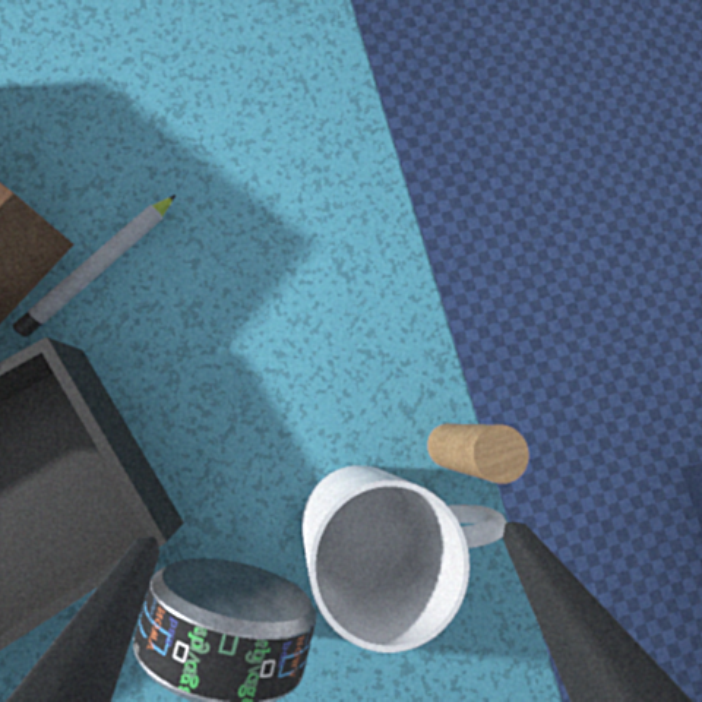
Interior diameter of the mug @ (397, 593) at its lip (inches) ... 2.7
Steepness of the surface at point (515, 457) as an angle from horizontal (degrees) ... 0
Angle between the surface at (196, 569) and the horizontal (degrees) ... 90
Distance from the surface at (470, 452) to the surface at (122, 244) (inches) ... 9.4
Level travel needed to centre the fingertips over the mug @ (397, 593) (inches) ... 2.0
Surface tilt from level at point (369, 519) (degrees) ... 0
